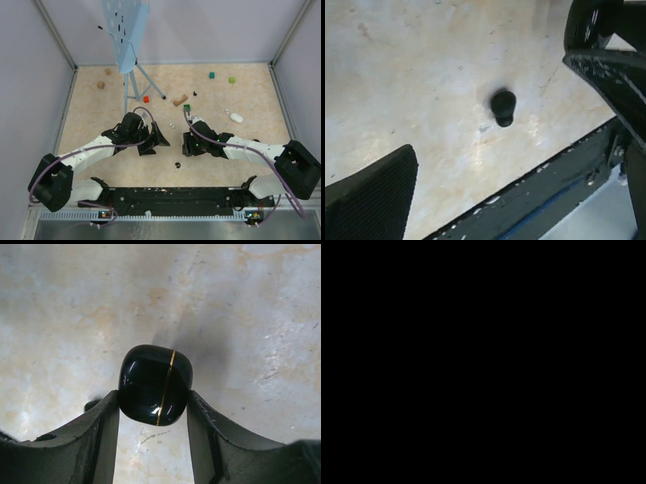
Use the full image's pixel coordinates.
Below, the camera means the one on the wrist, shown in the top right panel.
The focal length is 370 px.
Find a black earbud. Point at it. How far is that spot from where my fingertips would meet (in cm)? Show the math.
Where the fingertips would meet: pixel (521, 154), depth ≈ 14.9 cm
Black earbud: pixel (503, 107), depth ≈ 24.9 cm
Forward = object depth − fingertip depth = 24.9 − 14.9 = 10.0 cm
Right of the fingertips ≈ -1.2 cm
Down from the fingertips ≈ -1.9 cm
Total distance = √(forward² + right² + down²) = √(10.0² + (-1.2)² + (-1.9)²) = 10.2 cm
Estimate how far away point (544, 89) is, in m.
0.295
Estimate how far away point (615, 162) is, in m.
0.488
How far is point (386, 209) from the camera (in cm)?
11.2
